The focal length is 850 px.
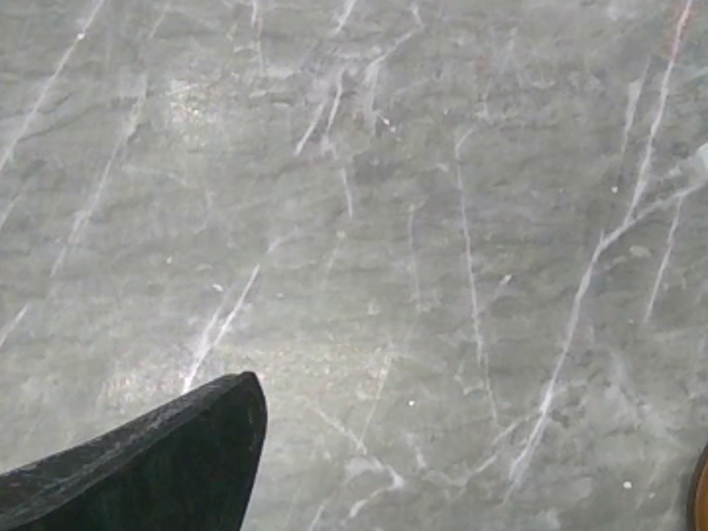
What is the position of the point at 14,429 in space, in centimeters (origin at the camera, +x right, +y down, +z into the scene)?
(-12.4, 6.2, 35.0)

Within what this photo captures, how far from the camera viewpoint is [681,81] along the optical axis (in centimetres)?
36.4

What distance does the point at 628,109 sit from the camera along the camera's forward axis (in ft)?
1.191

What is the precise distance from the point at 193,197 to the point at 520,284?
0.448ft

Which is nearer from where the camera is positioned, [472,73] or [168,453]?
[168,453]

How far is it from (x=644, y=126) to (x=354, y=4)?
5.36 inches

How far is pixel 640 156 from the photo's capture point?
359mm

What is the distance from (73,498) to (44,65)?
0.312m

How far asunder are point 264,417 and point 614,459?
0.725 feet

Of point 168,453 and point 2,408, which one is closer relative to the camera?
point 168,453

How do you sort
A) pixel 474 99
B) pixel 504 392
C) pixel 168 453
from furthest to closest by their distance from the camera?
pixel 474 99, pixel 504 392, pixel 168 453

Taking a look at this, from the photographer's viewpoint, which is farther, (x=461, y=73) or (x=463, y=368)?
(x=461, y=73)

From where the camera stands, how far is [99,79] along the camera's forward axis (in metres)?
0.375

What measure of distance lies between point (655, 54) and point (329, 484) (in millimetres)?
234

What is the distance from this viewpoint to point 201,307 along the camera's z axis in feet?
1.165

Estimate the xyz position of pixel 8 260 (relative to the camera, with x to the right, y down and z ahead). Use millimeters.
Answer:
(-129, -1, 363)

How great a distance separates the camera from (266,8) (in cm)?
37.8

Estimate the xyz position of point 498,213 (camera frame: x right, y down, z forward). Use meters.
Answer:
(0.062, -0.022, 0.357)

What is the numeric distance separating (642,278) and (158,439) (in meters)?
0.275

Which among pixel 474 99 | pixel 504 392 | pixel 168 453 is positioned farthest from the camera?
pixel 474 99

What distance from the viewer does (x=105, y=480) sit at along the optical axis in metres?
0.104

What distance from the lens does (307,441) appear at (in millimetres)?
343

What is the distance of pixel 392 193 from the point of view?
36.1 centimetres
